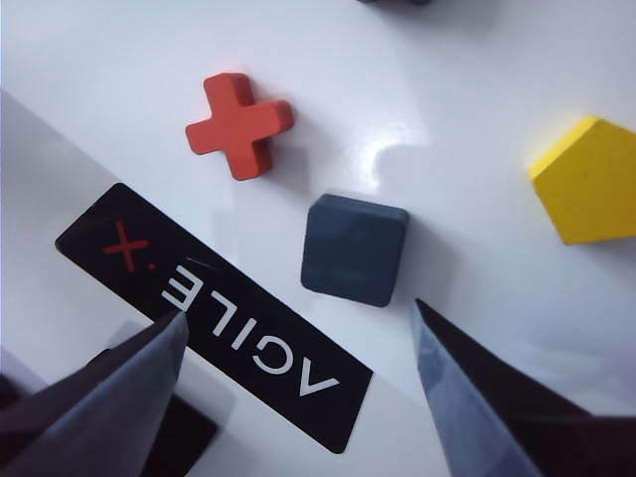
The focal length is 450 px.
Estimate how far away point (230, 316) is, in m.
0.232
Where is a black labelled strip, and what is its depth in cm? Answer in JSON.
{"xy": [214, 319], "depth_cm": 23.5}
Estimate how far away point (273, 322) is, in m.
0.226
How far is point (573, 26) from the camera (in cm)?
11.9
